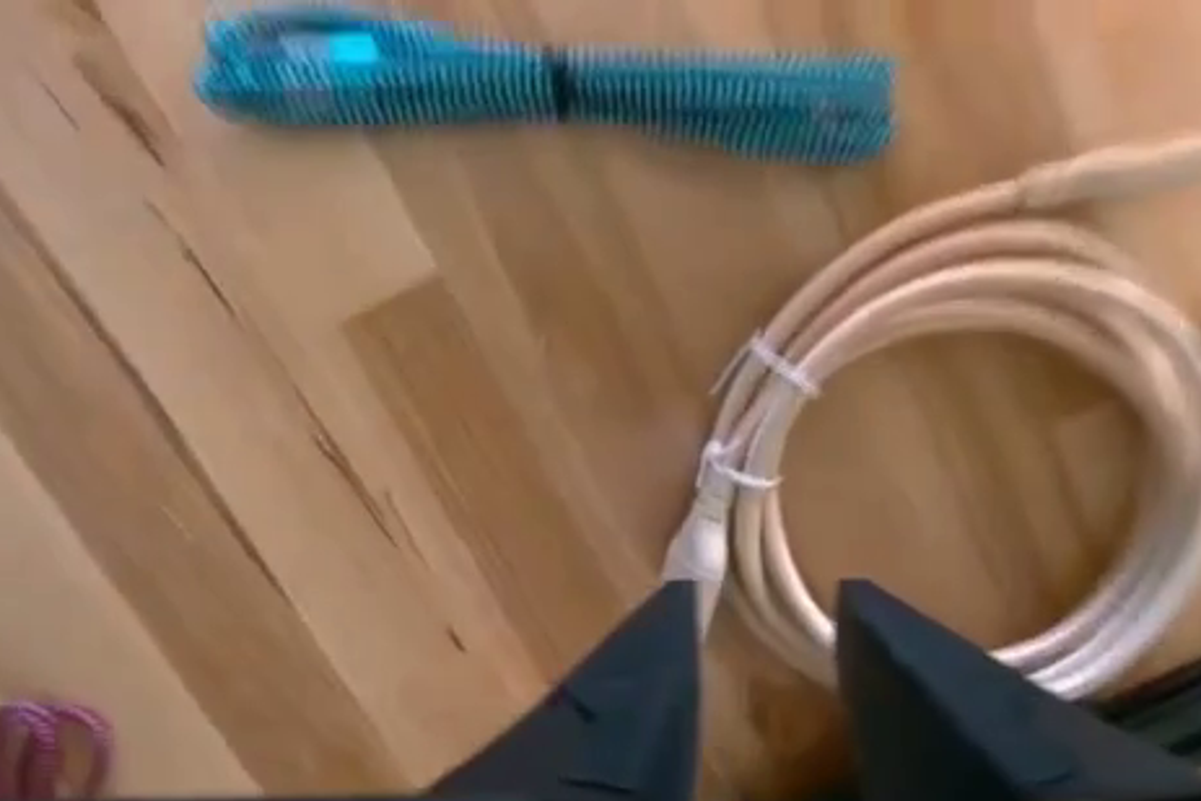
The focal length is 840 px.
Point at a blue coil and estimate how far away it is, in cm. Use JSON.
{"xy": [304, 66], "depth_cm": 20.4}
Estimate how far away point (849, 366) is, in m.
0.237
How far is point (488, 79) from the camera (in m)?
0.207
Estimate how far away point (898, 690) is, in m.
0.080
